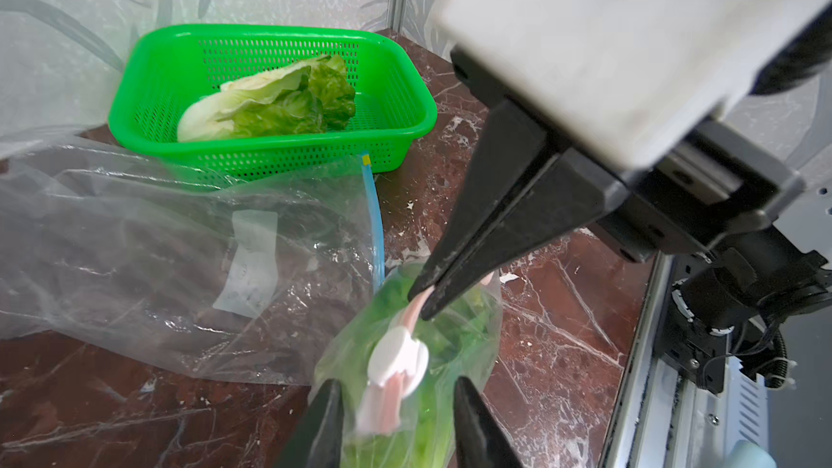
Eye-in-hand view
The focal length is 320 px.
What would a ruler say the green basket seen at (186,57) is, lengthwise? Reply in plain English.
From one end to the other, the green basket seen at (186,57) is roughly 376 millimeters.

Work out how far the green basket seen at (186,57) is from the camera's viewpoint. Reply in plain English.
The distance between the lens and the green basket seen at (186,57) is 478 millimeters.

